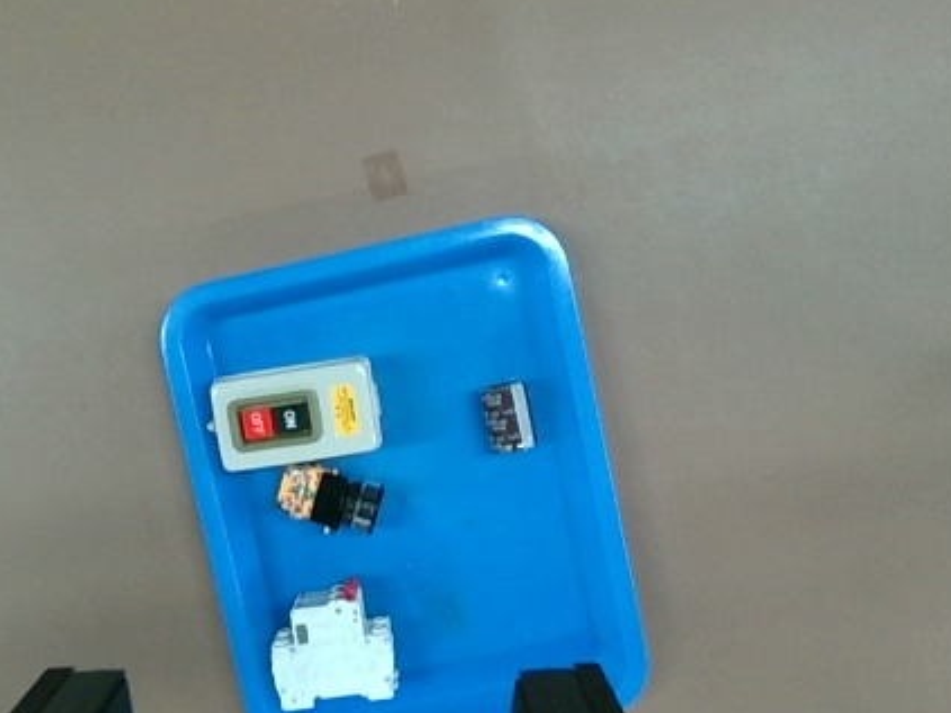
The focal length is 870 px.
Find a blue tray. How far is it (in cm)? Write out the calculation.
Position in the image: (493, 561)
Edge pixels: (208, 542), (606, 455)
Apparent size = sqrt((606 - 208)^2 + (542 - 455)^2) = 407 px
Real size ≈ 25.9 cm
Depth = focal length * real size / apparent size = 870 * 25.9 / 407 = 55.4 cm
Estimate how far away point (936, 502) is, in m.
0.576
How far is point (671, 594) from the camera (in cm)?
58.5
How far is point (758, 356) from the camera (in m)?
0.572
